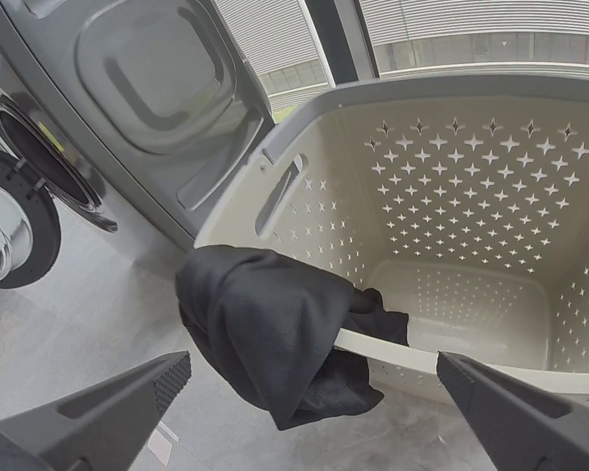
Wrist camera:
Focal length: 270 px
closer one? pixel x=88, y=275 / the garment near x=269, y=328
The garment near x=269, y=328
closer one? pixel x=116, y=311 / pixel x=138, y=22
Pixel x=138, y=22
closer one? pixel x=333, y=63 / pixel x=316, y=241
Pixel x=316, y=241
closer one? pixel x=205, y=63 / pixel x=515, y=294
Pixel x=515, y=294
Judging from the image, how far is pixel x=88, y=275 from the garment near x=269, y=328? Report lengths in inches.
~50.8 in
